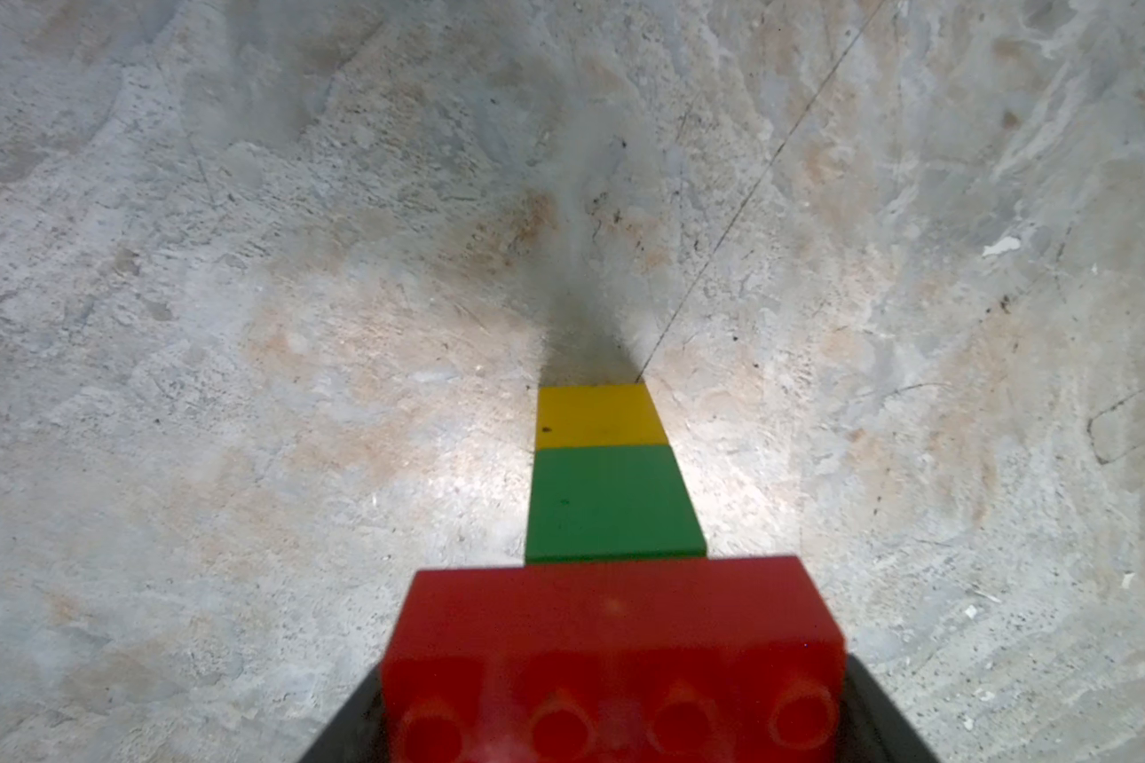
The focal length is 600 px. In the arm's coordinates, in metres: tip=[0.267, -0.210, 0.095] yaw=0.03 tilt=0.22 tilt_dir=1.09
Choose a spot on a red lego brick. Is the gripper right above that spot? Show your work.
Red lego brick: pixel (605, 697)
Going straight down, the gripper lands at: (616, 680)
Gap right in the picture ≈ -0.003 m
Gap up in the picture ≈ 0.009 m, ignoring height (the point only appears below the landing spot because of the viewpoint)
Picture right, in the arm's axes = (cos(yaw), sin(yaw)) = (cos(0.03), sin(0.03)) = (1.000, 0.030)
Picture up, in the arm's axes = (-sin(yaw), cos(yaw)) = (-0.030, 1.000)
Move = gap right × picture right + gap up × picture up = -0.003 × (1.000, 0.030) + 0.009 × (-0.030, 1.000) = (-0.003, 0.009) m
New position = tip + move = (0.267, -0.210) + (-0.003, 0.009) = (0.264, -0.201) m
Length of the move = √((-0.003)² + 0.009²) = 0.009 m
Lined up (within 0.02 m)? 0.009 < 0.02, so yes
